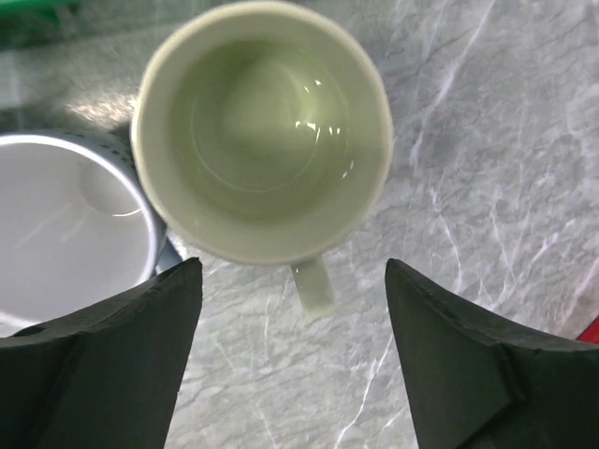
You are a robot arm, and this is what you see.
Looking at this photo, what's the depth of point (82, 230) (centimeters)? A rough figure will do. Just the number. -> 17
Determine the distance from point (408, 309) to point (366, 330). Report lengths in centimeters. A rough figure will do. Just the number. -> 15
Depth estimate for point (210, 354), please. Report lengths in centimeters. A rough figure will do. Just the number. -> 25
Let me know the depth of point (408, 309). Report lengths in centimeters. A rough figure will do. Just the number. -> 12
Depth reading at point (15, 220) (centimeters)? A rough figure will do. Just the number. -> 14
